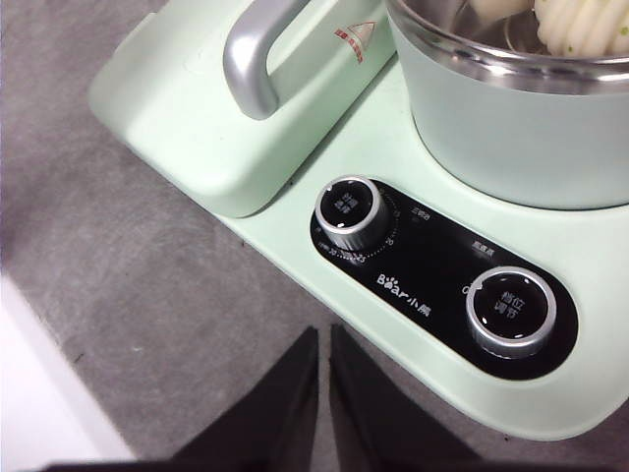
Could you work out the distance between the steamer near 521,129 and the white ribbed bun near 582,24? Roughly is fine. 50 mm.
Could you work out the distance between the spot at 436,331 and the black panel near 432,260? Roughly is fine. 34 mm.
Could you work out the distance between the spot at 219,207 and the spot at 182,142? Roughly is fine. 43 mm.
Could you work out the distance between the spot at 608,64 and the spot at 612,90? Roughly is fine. 9 mm.
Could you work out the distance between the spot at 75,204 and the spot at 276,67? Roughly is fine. 257 mm.
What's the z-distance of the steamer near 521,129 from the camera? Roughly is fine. 163 mm.
